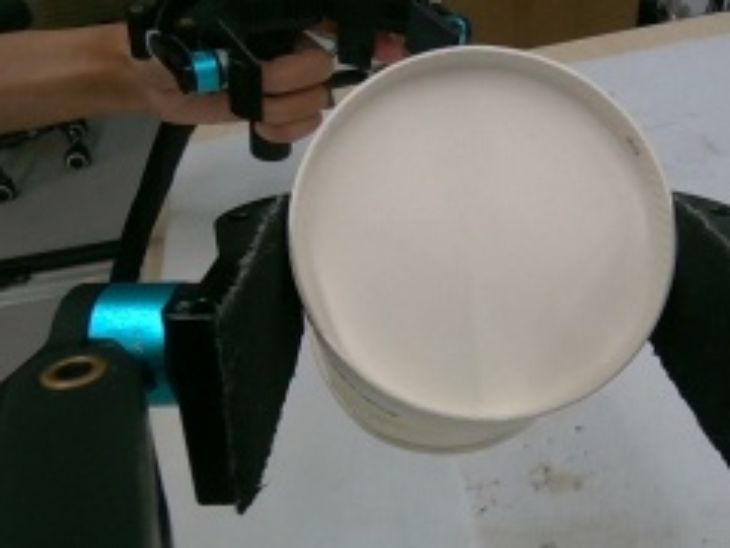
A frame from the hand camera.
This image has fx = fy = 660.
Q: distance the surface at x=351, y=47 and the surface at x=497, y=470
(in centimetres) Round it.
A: roughly 21 centimetres
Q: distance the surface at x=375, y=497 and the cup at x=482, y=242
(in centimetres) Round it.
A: roughly 21 centimetres
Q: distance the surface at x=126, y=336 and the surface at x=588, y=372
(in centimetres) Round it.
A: roughly 6 centimetres
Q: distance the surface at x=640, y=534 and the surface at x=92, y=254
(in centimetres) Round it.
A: roughly 147 centimetres
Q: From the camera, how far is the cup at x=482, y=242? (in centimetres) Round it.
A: It's about 10 centimetres away.
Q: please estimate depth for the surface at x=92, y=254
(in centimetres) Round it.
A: The depth is 153 centimetres.
